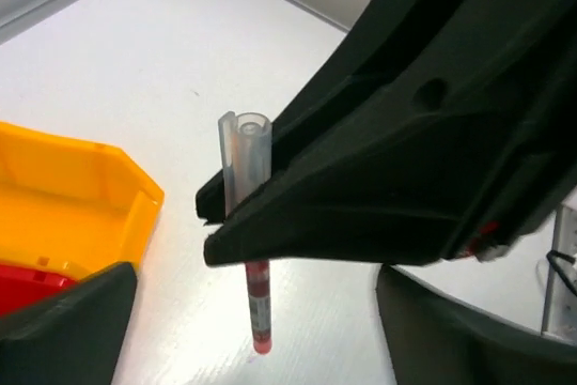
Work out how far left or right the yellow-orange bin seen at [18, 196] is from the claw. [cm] Probably 23.1 cm to the left.
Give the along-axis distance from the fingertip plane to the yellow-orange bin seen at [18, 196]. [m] 0.186 m ahead.
